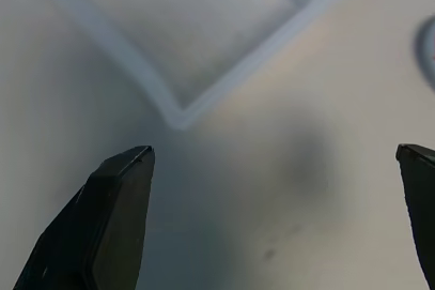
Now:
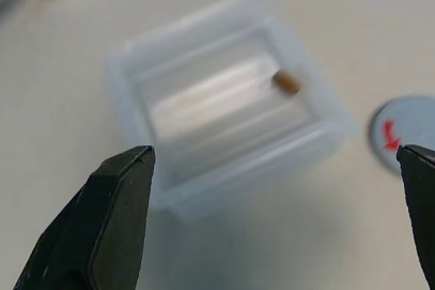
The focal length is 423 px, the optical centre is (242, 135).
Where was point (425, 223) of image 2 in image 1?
on the gripper
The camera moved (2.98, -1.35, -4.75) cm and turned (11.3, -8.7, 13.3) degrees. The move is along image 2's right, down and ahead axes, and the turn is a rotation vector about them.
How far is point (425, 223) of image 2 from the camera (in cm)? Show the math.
In image 1: it moves with the camera, so can't triangulate
Depth by eye ≈ 10.6 cm
